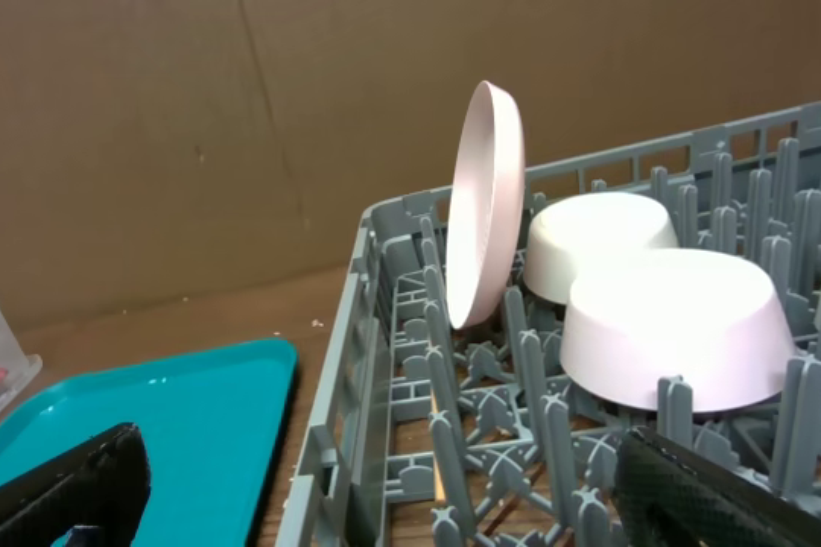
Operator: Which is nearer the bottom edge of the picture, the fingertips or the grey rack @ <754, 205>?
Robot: the fingertips
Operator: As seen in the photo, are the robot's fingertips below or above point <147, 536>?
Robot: above
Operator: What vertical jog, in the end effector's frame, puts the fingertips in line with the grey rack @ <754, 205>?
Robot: 1.6 in down
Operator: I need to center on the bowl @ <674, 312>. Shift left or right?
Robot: right
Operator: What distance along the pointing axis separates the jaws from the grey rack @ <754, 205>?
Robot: approx. 11.9 in
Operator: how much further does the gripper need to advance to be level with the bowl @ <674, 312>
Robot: approx. 5.5 in
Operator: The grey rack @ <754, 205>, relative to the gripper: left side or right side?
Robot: right
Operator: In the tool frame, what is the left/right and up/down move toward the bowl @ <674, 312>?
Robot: 5.6 in right / 1.8 in down
